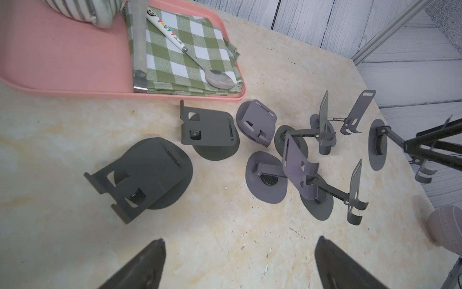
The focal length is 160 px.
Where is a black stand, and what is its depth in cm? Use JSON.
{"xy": [209, 131], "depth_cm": 23.3}
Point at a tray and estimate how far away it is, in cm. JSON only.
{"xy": [61, 57], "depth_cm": 19.8}
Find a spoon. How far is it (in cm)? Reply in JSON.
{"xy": [217, 78], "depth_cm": 27.8}
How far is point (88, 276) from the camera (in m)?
0.144
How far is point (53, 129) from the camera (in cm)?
17.2
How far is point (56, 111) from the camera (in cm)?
17.9
